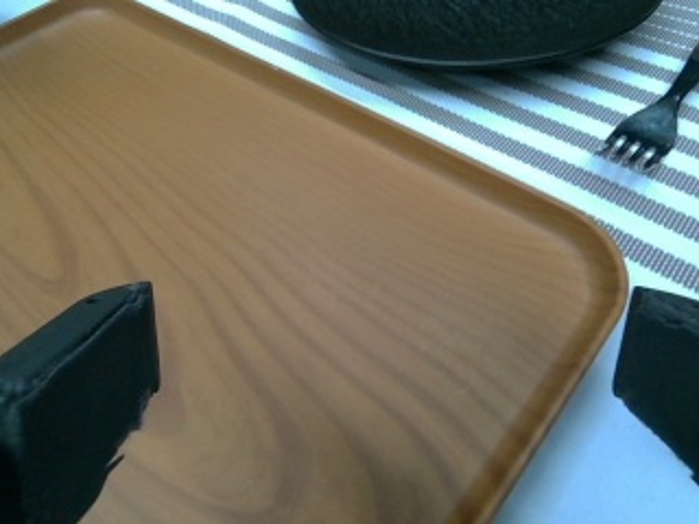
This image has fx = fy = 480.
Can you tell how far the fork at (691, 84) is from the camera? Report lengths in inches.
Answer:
It's 8.8in away.
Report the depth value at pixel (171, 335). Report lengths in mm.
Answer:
I'd say 170mm.
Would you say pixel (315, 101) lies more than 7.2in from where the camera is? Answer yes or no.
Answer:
yes
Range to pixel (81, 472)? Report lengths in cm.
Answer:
It's about 6.5cm away.
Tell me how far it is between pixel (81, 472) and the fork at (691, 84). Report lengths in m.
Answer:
The distance is about 0.275m.
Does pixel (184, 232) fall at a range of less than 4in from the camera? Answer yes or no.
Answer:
no
